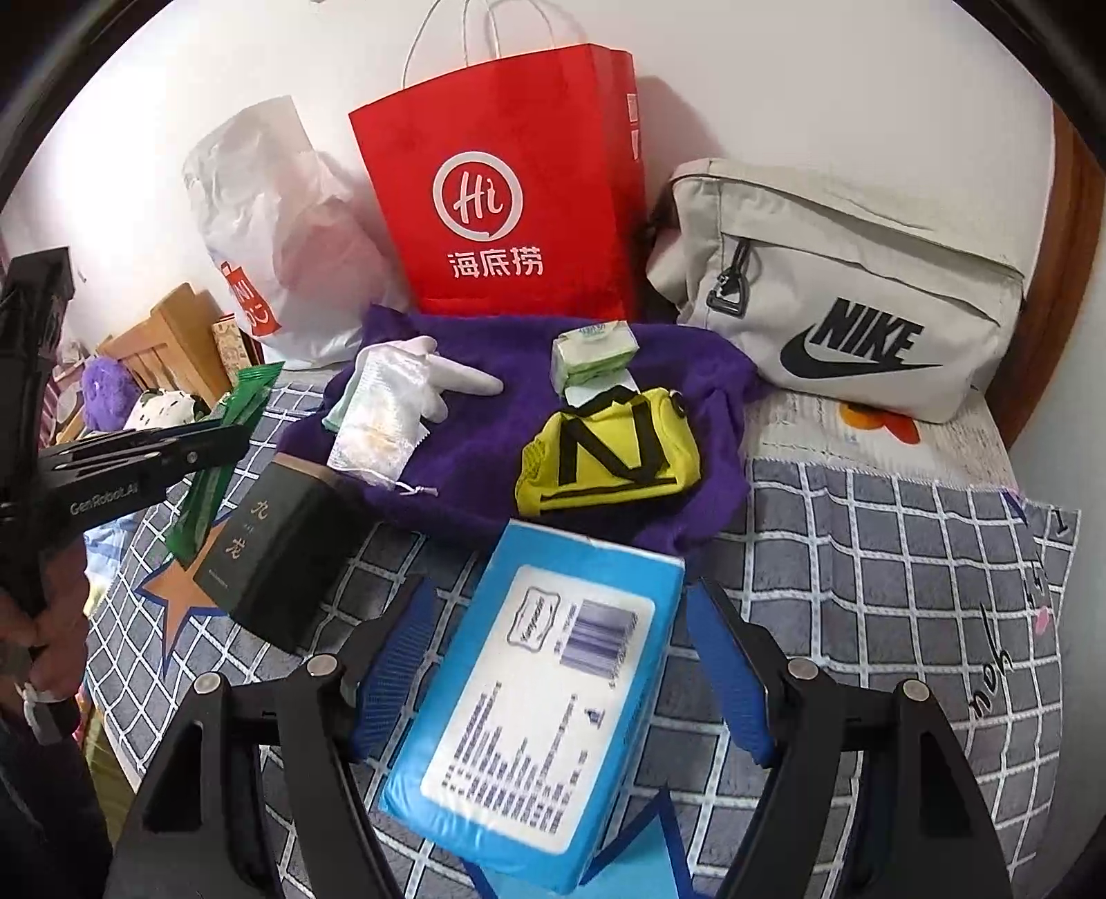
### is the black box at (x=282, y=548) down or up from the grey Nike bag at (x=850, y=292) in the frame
down

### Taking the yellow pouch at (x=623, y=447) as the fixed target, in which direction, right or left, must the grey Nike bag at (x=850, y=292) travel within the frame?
left

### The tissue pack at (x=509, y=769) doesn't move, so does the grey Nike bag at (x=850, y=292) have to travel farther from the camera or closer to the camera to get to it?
closer

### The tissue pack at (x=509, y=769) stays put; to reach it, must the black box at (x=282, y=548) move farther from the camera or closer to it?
closer

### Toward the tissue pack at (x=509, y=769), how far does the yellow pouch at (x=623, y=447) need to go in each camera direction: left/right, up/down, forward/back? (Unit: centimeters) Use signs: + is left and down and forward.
[+5.8, +12.9, -11.9]

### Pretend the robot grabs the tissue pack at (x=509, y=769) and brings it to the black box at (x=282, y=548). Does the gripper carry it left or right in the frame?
left

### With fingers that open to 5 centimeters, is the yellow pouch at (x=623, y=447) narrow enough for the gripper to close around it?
No.

